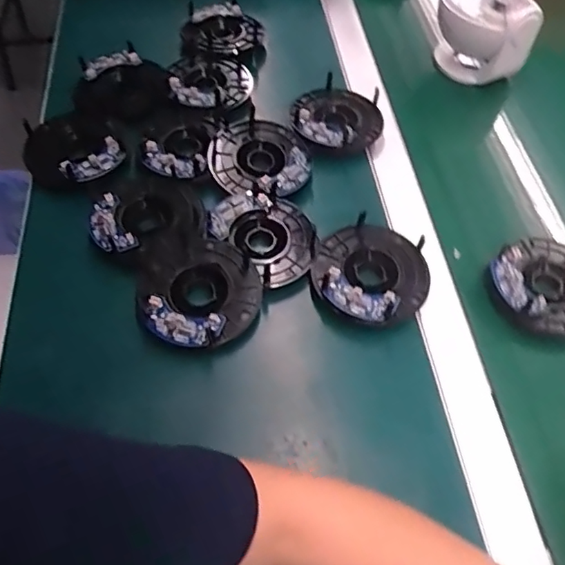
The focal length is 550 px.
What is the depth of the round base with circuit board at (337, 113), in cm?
59.9
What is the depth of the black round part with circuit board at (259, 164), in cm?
55.5
